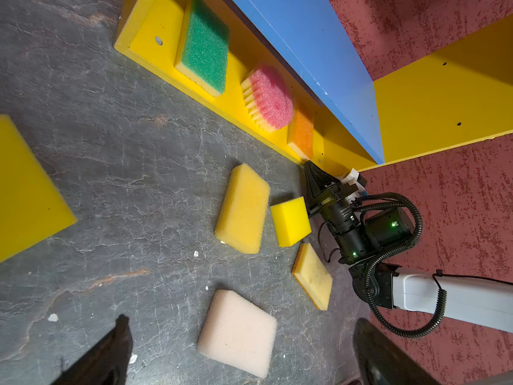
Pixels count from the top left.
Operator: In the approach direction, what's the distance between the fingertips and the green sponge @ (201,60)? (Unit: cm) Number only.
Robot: 29.2
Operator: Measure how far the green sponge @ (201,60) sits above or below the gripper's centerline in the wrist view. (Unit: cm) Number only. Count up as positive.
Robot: 10.9
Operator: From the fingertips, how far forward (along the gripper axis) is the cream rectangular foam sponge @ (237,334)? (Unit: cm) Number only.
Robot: 12.4
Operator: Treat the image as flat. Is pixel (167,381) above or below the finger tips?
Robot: below
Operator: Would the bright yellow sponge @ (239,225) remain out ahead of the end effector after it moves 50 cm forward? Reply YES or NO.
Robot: NO
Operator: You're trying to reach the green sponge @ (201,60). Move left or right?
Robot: left
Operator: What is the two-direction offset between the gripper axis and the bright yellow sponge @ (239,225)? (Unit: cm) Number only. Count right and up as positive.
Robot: -0.1, -8.1
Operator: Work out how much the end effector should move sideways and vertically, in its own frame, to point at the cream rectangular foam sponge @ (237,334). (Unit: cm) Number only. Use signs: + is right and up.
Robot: -0.4, -17.6
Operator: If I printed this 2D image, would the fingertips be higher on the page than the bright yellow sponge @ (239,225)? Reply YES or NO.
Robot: NO
